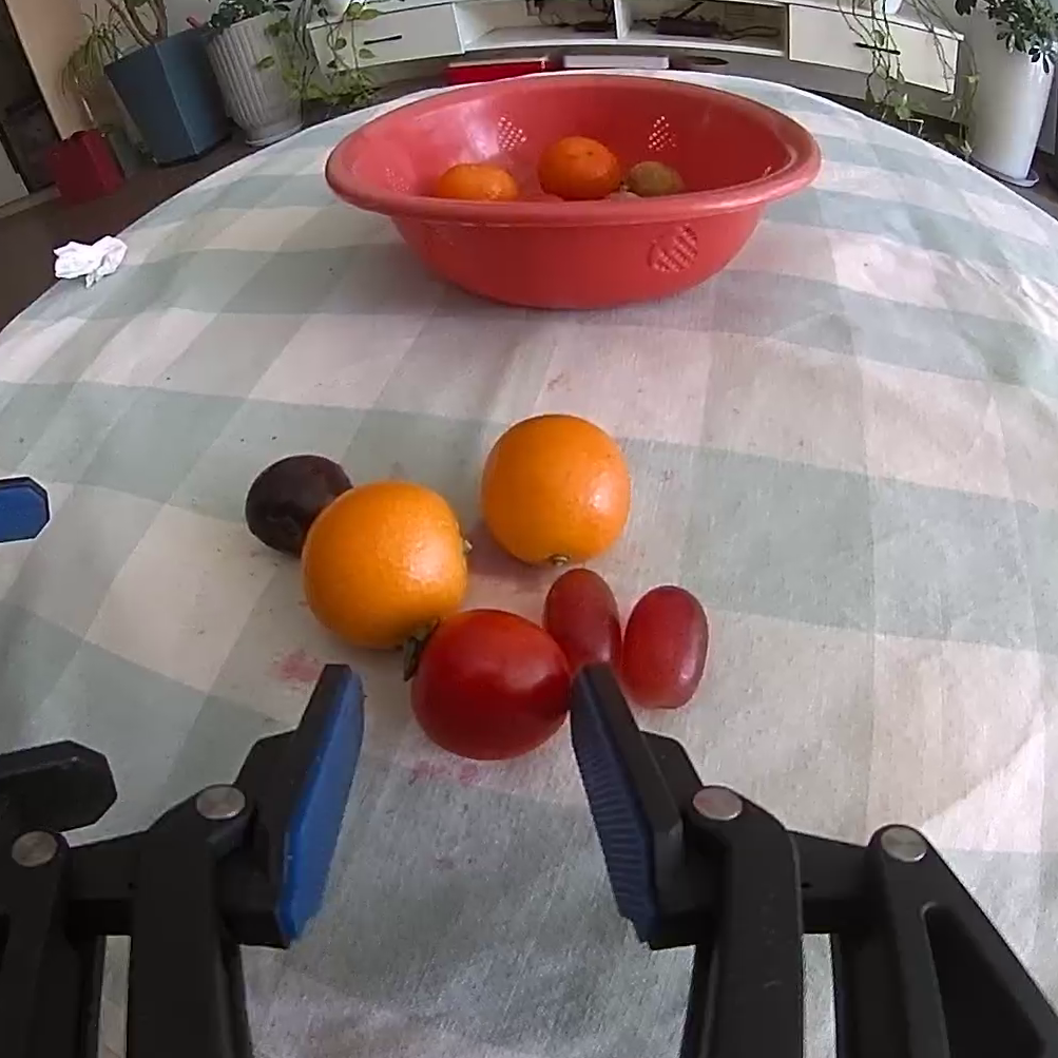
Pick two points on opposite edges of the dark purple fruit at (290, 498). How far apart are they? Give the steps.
Actual size ≈ 2.8 cm
Edge pixels: (260, 539), (322, 456)
Apparent size = sqrt((322 - 260)^2 + (539 - 456)^2) = 104 px
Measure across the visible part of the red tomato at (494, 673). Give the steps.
Actual size ≈ 3.0 cm
Edge pixels: (474, 759), (509, 613)
Apparent size = sqrt((509 - 474)^2 + (759 - 613)^2) = 150 px
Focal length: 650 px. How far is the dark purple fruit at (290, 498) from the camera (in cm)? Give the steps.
Distance = focal length * actual size / apparent size = 650 * 2.8 / 104 = 17.5 cm
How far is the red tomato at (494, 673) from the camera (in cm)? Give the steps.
Distance = focal length * actual size / apparent size = 650 * 3.0 / 150 = 13.0 cm
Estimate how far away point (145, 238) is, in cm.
36.8
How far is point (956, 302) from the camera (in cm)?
20.6
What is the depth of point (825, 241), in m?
0.24
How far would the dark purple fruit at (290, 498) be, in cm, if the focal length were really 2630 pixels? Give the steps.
Distance = focal length * actual size / apparent size = 2630 * 2.8 / 104 = 70.8 cm
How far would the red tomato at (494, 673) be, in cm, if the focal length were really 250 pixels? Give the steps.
Distance = focal length * actual size / apparent size = 250 * 3.0 / 150 = 5.0 cm
